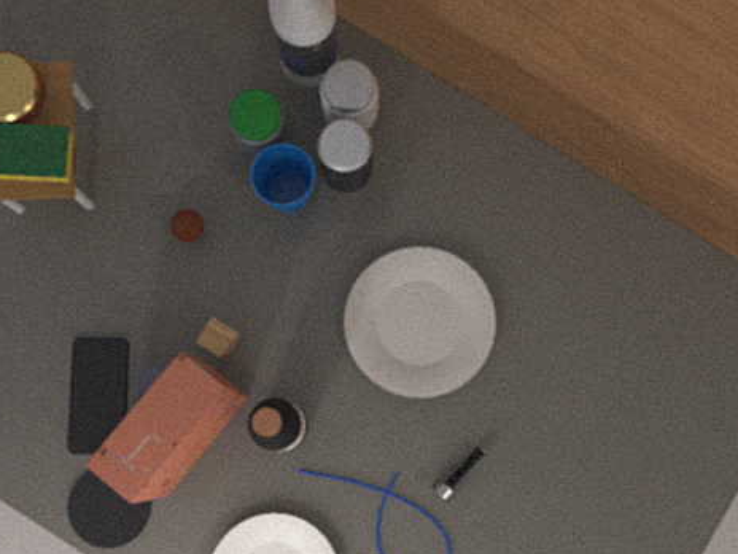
is the jar seen at (349, 93) further away than 2 metres from cam
Yes or no?
no

Depth order question: does the sponge seen at (27, 152) come after the point at (380, 18) going away from the camera? Yes or no?
no

how far is the sponge seen at (27, 152) from the point at (466, 132) in real life
Use a full sentence.
The Euclidean distance from the point at (466, 132) to the sponge seen at (27, 152) measures 0.55 metres.

how far is it the jar seen at (349, 93) to the bottle seen at (302, 21)
Use a full sentence.
The vector from the jar seen at (349, 93) to the bottle seen at (302, 21) has a length of 0.12 metres.

Estimate the real-world distance between the point at (10, 206) and the point at (166, 494). Use a full sentence.
In the real scene, the point at (10, 206) and the point at (166, 494) are separated by 0.41 metres, point to point.

Give me the depth of the point at (466, 132). Use a full sentence.
Along the camera's viewing axis, the point at (466, 132) is 1.47 metres out.

What's the distance to the bottle seen at (302, 21) from the camera position? Use a full sentence.
The camera sees the bottle seen at (302, 21) at a depth of 1.28 metres.

